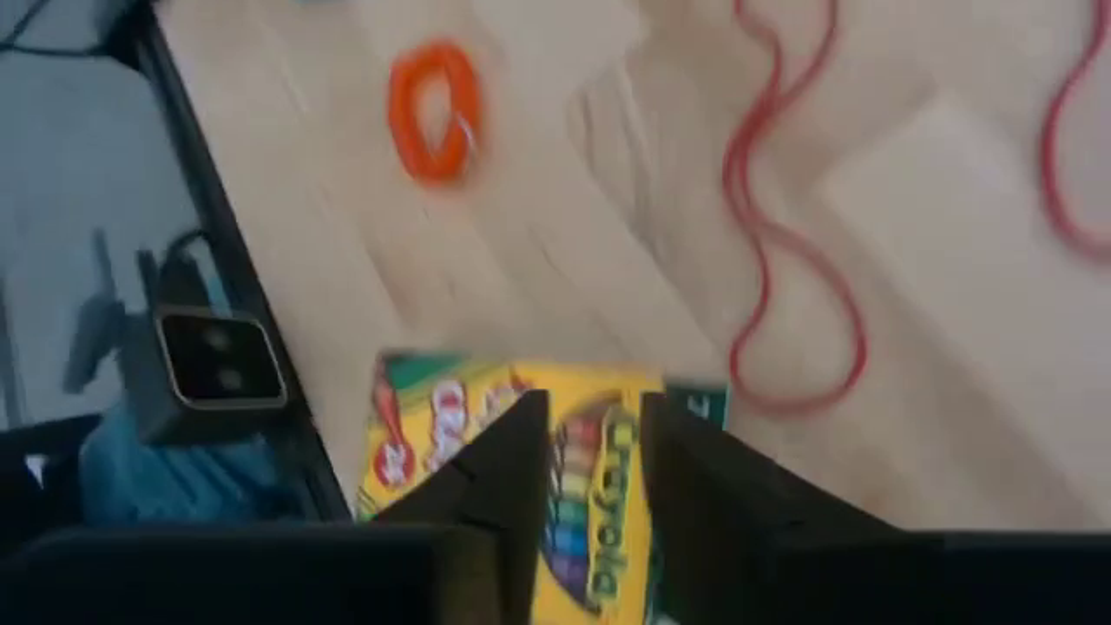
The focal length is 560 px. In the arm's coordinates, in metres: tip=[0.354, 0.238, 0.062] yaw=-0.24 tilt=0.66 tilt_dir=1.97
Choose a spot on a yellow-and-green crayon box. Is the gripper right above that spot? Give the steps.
Yellow-and-green crayon box: pixel (426, 414)
Spot straight below the gripper: (683, 408)
Error right in the image ≈ -0.062 m
Error up in the image ≈ -0.002 m
Image right, in the arm's axes = (cos(yaw), sin(yaw)) = (cos(-0.24), sin(-0.24)) = (0.971, -0.238)
Image up, in the arm's axes = (-sin(yaw), cos(yaw)) = (0.238, 0.971)
Move = error right · image right + error up · image up = -0.062 · (0.971, -0.238) + (-0.002) · (0.238, 0.971) = (-0.061, 0.013) m
Target = tip + move = (0.354, 0.238) + (-0.061, 0.013) = (0.293, 0.251) m
Distance to move = √((-0.061)² + 0.013²) = 0.062 m
Lined up (within 0.02 m)? 0.062 ≥ 0.02, so no
